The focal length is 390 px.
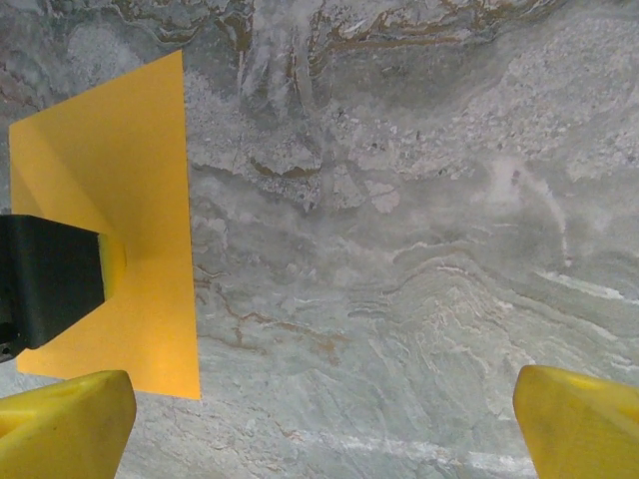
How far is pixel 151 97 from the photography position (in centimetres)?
23.2

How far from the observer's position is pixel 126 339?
242 millimetres

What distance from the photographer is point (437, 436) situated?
0.500 feet

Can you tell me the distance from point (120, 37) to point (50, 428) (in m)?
0.256

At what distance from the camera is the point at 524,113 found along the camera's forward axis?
13.9 centimetres

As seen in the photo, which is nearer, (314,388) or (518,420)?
(518,420)

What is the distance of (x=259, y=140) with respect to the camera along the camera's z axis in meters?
0.194

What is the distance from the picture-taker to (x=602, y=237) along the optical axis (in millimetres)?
128

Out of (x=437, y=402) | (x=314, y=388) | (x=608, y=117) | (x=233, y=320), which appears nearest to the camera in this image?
(x=608, y=117)

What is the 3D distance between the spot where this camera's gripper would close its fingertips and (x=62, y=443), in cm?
5.3

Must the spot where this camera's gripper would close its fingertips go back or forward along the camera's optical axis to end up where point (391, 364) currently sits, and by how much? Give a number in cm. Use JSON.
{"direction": "forward", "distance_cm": 6.8}

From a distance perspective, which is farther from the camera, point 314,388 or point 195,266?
point 195,266

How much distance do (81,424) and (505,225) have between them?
0.454ft

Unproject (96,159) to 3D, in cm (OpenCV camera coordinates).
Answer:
(-14.9, -5.4, 25.8)

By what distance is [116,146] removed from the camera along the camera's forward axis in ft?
0.813

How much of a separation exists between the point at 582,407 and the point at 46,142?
347 millimetres

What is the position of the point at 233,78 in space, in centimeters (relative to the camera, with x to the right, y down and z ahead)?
(-4.6, -8.4, 20.3)

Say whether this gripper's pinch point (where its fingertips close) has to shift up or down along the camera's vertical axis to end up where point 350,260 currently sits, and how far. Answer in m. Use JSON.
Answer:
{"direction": "up", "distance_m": 0.026}

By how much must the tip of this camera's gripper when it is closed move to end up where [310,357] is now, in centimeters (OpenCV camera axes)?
(-0.6, 1.9, 8.7)

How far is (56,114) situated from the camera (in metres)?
0.281

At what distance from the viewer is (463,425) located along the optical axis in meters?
0.148

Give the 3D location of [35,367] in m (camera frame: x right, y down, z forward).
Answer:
(-0.216, 0.097, 0.292)

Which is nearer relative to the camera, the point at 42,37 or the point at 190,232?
the point at 190,232

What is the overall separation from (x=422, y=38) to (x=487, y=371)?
0.435 feet

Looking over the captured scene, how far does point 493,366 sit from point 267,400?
0.351 feet

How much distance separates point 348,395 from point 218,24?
0.200 metres

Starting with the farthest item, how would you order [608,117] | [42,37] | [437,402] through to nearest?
[42,37] > [437,402] > [608,117]
